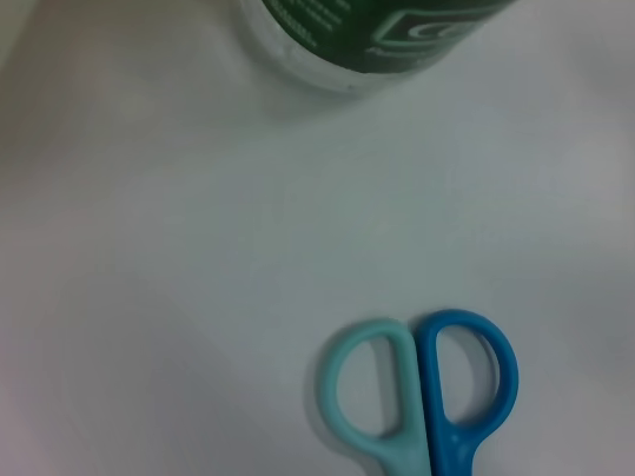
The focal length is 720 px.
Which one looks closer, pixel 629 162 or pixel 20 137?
pixel 20 137

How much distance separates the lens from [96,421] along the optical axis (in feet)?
0.575

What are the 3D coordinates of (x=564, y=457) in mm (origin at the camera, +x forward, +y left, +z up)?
(204, -69, -61)

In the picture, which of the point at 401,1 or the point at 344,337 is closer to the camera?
the point at 401,1

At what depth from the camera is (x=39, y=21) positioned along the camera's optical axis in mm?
177

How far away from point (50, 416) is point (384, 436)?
8.5 cm

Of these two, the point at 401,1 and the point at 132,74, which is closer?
the point at 401,1

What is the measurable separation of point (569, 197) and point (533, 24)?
0.051m

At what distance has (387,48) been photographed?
0.152 m

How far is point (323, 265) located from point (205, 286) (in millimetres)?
32

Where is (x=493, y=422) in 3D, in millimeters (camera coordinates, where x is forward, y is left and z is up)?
(191, -46, -49)

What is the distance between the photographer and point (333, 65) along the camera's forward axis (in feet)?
0.548

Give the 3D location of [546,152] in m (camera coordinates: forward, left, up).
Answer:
(0.208, -0.065, 0.025)

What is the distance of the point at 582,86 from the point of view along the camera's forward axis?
212 mm

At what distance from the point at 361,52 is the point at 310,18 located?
13 millimetres

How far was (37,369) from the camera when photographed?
173 mm

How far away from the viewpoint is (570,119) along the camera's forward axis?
21.0 cm

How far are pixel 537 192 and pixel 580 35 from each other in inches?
1.93

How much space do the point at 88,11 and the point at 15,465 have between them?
11.2cm

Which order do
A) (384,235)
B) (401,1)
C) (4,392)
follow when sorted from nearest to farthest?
(401,1) → (4,392) → (384,235)

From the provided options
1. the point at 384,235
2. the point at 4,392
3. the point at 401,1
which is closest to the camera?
the point at 401,1

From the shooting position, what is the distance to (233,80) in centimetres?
18.8

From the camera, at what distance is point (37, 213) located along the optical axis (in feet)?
0.573
